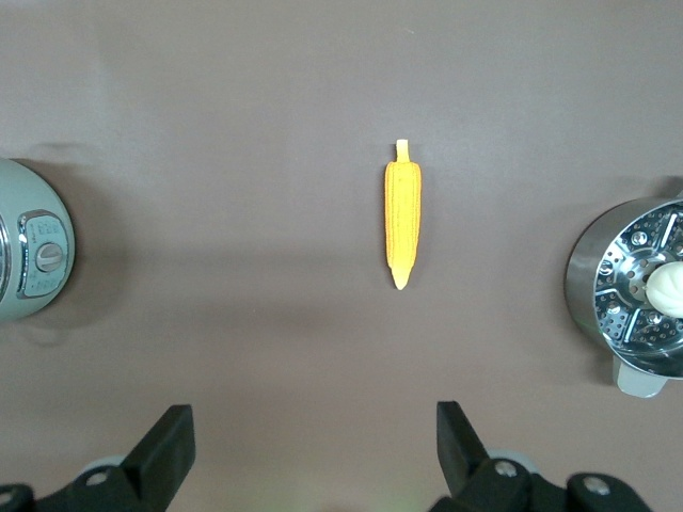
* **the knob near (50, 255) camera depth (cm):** 56.5
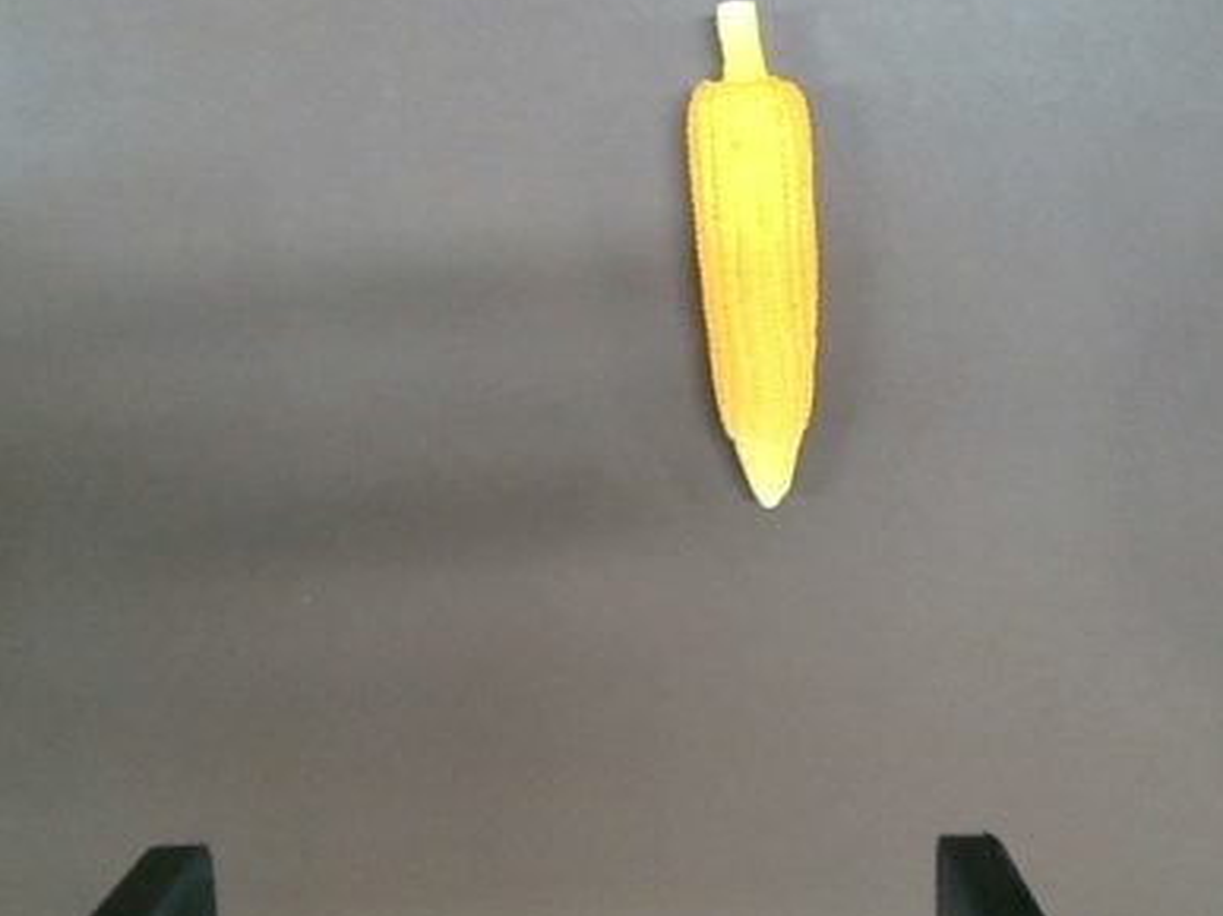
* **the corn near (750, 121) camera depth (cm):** 48.5
